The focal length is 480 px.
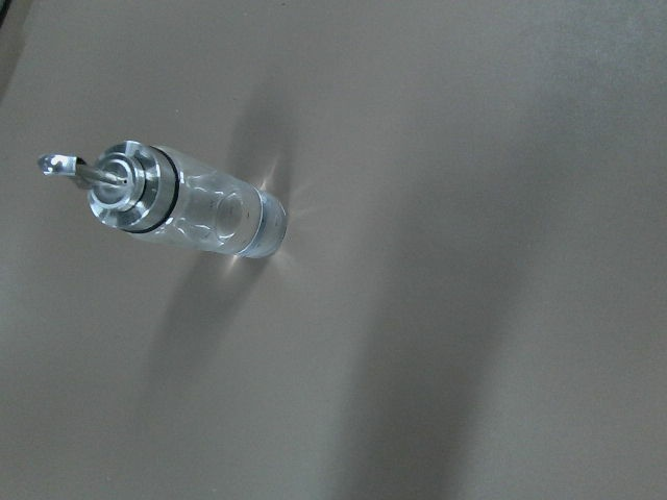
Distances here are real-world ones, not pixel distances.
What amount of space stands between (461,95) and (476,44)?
4.2cm

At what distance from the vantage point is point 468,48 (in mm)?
386

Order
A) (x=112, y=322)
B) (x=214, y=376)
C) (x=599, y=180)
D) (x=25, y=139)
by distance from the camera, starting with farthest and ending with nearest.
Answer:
(x=25, y=139)
(x=112, y=322)
(x=214, y=376)
(x=599, y=180)

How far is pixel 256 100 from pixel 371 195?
0.142 m

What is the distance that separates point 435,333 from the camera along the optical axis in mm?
377

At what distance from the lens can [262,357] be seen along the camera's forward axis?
419mm

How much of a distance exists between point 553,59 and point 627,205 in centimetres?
12.3

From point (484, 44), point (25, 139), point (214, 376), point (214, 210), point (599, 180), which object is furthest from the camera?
point (25, 139)

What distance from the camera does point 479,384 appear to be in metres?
0.364

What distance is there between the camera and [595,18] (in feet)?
1.179

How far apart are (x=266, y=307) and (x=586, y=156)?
281 millimetres

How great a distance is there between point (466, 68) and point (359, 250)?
0.170 meters

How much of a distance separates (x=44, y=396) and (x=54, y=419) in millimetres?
26

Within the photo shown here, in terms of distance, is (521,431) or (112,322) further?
(112,322)

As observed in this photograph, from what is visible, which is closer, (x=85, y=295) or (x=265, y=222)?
(x=265, y=222)

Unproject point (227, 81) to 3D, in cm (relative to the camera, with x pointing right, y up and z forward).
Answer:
(-10.0, 15.6, 45.0)

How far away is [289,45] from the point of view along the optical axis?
1.422 feet

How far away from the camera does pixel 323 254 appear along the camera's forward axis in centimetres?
40.9

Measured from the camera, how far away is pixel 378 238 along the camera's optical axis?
0.396 meters

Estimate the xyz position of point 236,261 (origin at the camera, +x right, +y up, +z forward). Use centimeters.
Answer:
(-8.9, -1.2, 43.4)

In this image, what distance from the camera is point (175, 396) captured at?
0.441m

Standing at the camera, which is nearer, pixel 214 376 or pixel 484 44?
pixel 484 44

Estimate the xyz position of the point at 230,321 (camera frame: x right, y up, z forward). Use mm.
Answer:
(-93, -65, 431)
